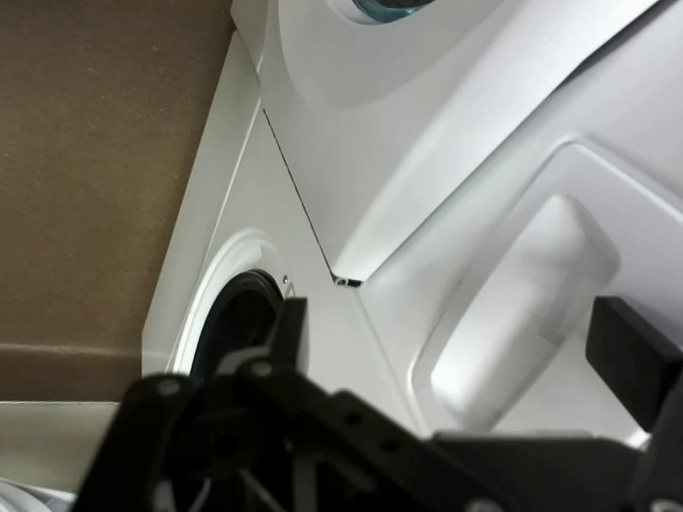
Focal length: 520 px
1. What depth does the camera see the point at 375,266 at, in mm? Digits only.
307
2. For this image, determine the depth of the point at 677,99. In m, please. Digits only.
0.17
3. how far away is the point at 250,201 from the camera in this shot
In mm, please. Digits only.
627
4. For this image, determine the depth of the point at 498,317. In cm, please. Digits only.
23
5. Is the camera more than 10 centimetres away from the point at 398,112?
Yes
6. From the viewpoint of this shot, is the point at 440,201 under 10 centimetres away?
No
